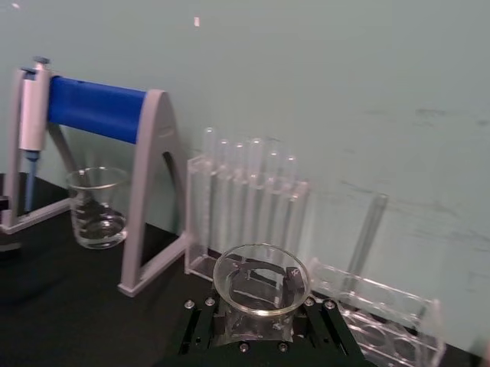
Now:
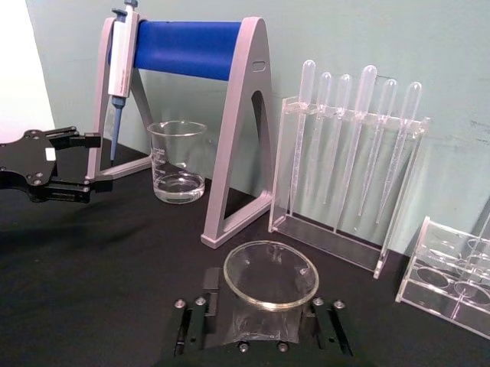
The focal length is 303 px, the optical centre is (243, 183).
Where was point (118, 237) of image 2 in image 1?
[32, 294]
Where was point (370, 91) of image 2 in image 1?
[258, 159]
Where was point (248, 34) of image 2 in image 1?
[153, 104]
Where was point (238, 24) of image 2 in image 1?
[144, 94]
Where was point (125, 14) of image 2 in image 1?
[35, 72]
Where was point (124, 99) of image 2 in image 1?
[38, 152]
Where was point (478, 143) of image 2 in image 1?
[347, 198]
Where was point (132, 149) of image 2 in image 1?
[55, 185]
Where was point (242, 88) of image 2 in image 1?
[149, 151]
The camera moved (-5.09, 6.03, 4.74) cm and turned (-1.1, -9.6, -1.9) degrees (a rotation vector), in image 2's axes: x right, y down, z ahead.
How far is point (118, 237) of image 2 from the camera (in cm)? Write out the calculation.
Same point in image 1: (32, 294)
Lens distortion: small
Without the rotation = (32, 294) rotated by (1.1, 9.6, 1.9) degrees = (98, 272)
Disparity in y = 272 - 237 = 35 px
Pixels from centre = 272 - 183 = 89 px
Depth = (focal length · move down - pixels from centre · move ahead) / disparity = (303 · 6.03 - 89 · 4.74) / 35 = (1827.09 - 421.86) / 35 = 1405.23 / 35 = 40.1 cm
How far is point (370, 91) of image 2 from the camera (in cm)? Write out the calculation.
Same point in image 1: (258, 159)
Lens distortion: small
Without the rotation = (258, 159) rotated by (1.1, 9.6, 1.9) degrees = (311, 154)
Disparity in y = 154 - 91 = 63 px
Pixels from centre = 154 - 183 = -29 px
Depth = (focal length · move down - pixels from centre · move ahead) / disparity = (303 · 6.03 - (-29) · 4.74) / 63 = (1827.09 - (-137.46)) / 63 = 1964.55 / 63 = 31.2 cm
